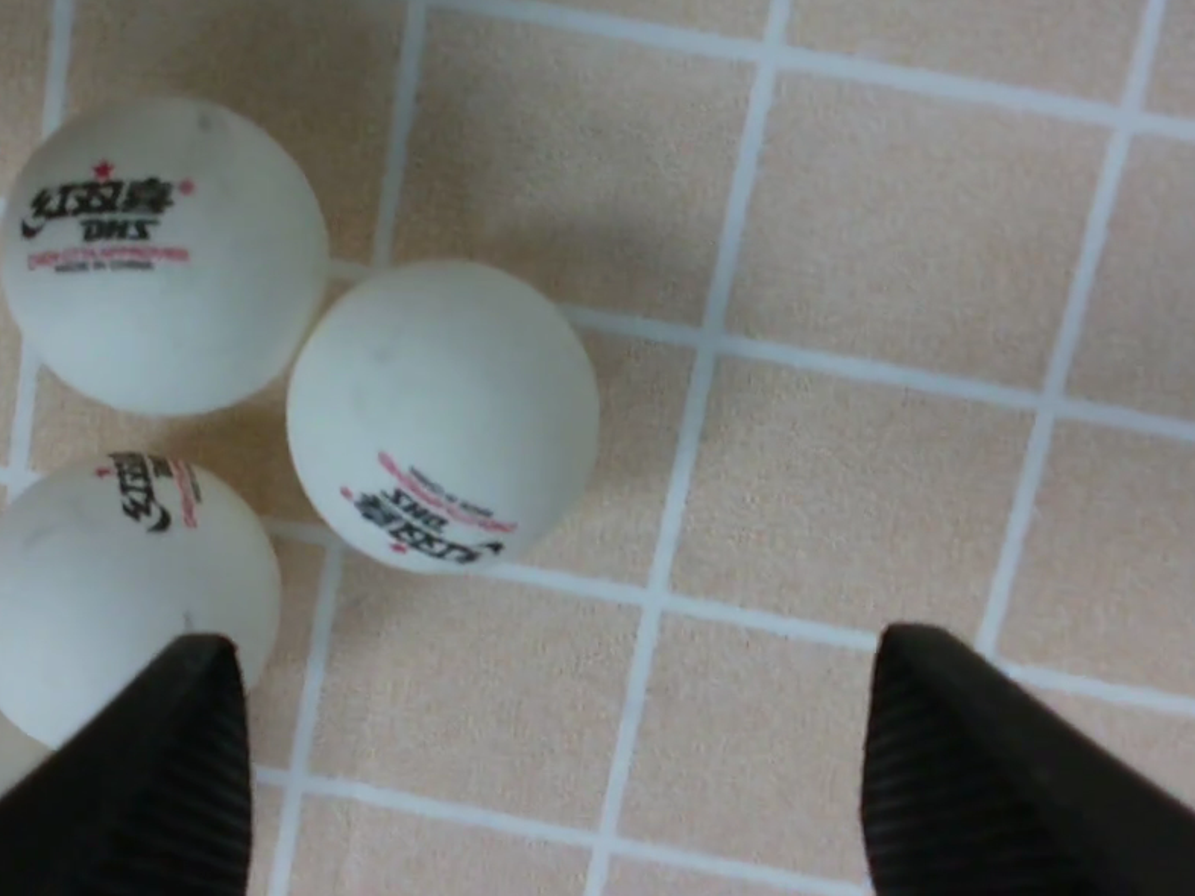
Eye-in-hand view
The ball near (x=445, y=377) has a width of 3.7 centimeters.
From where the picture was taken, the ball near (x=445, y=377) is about 15.6 centimeters away.
